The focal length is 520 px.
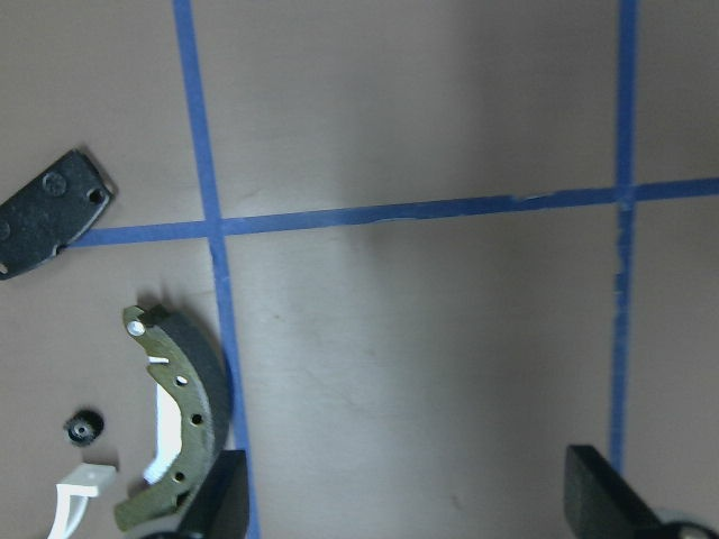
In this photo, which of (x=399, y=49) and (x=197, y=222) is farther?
(x=197, y=222)

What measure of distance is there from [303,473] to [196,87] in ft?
0.809

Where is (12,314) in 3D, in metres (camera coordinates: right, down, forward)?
(-0.218, 0.027, 0.324)

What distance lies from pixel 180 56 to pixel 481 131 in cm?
17.2

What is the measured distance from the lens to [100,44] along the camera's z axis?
0.287 metres

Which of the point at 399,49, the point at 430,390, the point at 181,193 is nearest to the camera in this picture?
the point at 399,49

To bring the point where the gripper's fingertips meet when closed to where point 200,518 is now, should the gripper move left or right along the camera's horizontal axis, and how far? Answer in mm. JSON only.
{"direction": "left", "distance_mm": 47}

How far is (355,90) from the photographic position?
11.37 inches

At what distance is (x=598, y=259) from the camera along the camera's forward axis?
30.5cm

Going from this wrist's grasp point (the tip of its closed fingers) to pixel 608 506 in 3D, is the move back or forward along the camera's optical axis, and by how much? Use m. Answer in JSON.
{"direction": "back", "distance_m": 0.042}

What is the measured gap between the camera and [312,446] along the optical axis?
337mm

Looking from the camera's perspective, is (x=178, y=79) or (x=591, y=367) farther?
(x=591, y=367)

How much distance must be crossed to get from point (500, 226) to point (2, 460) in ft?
1.174

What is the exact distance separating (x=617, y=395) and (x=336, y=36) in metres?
0.271

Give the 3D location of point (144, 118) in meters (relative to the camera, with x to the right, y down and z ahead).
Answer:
(-0.124, -0.087, 0.295)

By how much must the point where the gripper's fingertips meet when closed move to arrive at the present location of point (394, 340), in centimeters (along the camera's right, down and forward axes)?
(0.7, -1.5, 15.9)

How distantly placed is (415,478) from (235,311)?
0.521ft

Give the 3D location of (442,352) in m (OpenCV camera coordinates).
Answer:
(0.049, 0.049, 0.320)

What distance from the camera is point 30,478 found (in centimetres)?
34.8

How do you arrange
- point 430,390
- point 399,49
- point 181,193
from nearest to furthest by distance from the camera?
1. point 399,49
2. point 181,193
3. point 430,390

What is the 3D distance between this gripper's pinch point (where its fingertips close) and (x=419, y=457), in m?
0.188

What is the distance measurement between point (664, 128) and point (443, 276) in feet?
0.482

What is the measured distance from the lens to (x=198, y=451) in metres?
0.315

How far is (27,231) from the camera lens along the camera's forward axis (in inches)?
11.85

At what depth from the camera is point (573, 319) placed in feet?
1.027

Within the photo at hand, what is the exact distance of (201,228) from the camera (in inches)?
12.14

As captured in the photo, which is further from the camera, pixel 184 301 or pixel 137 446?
pixel 137 446
